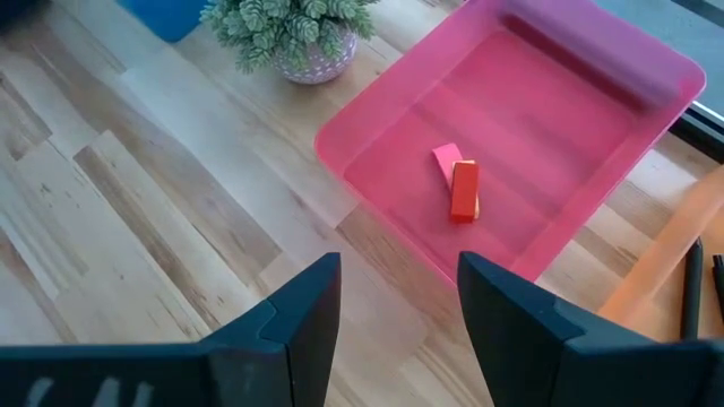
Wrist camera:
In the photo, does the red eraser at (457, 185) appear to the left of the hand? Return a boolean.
false
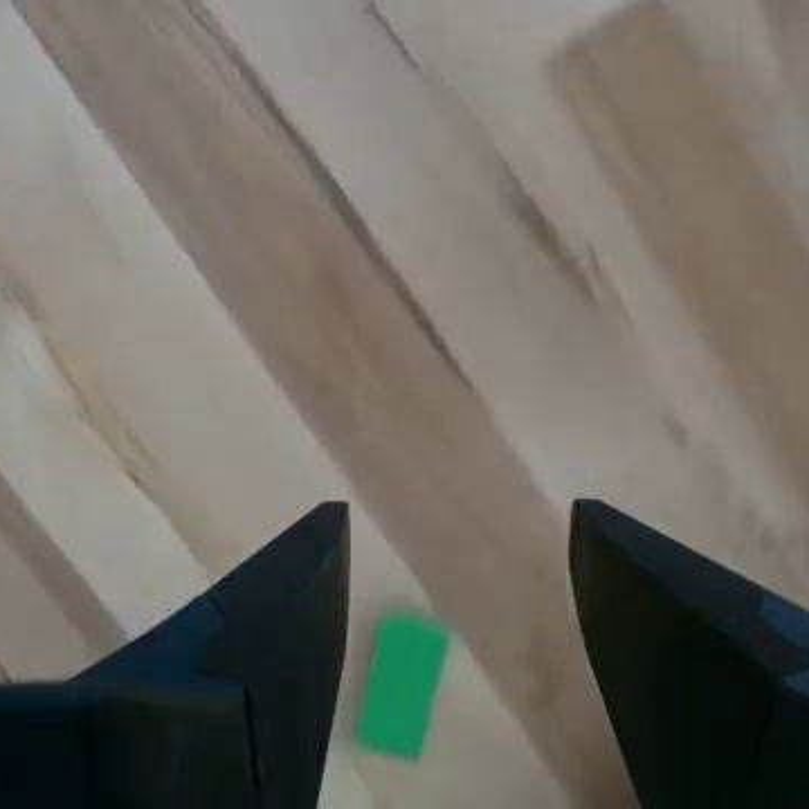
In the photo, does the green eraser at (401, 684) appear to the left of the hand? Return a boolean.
true
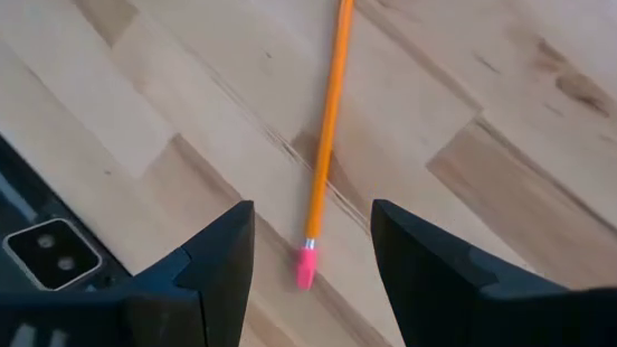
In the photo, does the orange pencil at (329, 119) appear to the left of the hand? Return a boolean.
false
